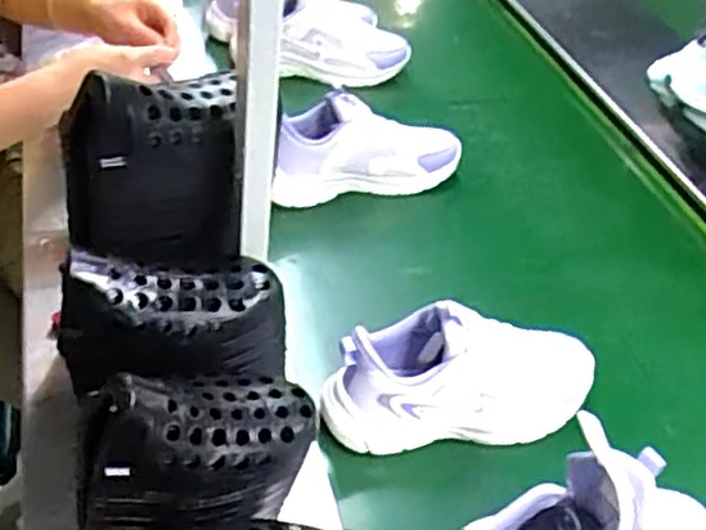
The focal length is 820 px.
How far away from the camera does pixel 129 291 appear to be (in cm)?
51.0

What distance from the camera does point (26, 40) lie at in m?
1.604

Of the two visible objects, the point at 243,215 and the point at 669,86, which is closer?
the point at 243,215

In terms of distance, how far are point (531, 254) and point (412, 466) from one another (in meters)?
0.309

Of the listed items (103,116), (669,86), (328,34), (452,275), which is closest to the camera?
(103,116)

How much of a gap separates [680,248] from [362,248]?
16.06 inches

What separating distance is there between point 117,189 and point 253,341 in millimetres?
149

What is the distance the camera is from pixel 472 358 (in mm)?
683

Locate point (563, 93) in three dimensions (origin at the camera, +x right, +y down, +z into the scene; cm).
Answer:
(29.0, -23.6, 113.2)

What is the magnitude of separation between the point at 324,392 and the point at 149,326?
0.767 feet

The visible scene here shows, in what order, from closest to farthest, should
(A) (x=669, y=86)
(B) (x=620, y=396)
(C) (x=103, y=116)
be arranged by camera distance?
(C) (x=103, y=116) → (B) (x=620, y=396) → (A) (x=669, y=86)

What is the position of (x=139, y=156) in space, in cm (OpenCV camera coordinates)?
(-14.6, -7.4, 55.5)

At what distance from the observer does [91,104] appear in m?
0.527

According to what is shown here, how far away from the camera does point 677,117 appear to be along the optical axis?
3.551 feet

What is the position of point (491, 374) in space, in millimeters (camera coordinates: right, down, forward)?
(119, 94, 703)

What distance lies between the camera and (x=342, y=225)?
94.4cm

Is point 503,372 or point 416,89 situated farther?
point 416,89

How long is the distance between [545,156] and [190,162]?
0.655 meters

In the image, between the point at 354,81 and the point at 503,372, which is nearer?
the point at 503,372

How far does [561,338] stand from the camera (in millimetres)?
761

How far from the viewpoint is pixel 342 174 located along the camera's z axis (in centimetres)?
95.0

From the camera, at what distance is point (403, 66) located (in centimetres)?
119.1

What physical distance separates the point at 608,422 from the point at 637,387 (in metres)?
0.077
